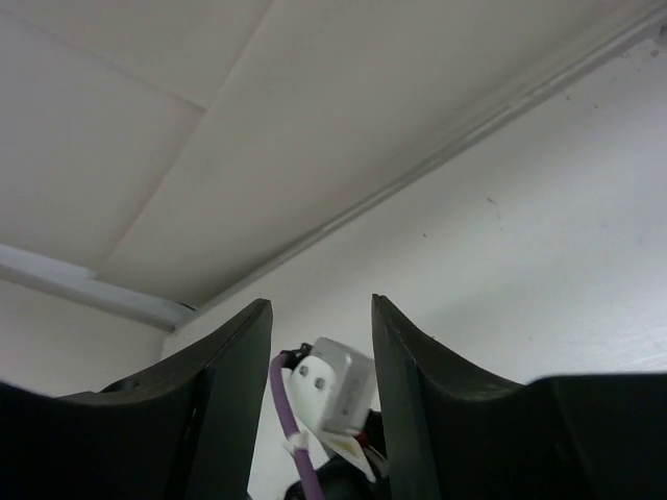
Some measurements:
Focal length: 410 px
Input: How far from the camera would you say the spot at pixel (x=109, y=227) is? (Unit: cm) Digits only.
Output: 80.4
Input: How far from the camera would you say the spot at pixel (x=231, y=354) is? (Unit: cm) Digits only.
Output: 9.2
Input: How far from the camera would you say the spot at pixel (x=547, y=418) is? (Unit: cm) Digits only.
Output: 3.1
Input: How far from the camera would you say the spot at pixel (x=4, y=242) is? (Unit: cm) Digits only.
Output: 84.3
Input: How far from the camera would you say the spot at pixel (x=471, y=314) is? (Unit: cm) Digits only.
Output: 51.0
